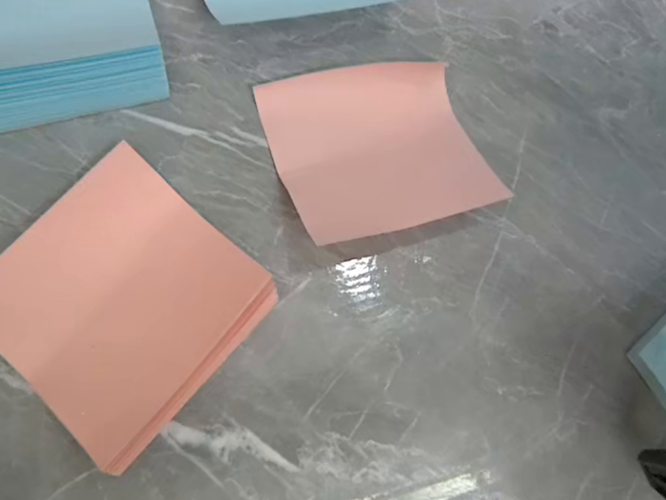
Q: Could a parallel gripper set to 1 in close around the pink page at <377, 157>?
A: no
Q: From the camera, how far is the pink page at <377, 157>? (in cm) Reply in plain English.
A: Seen from the camera, the pink page at <377, 157> lies at a depth of 24.6 cm.
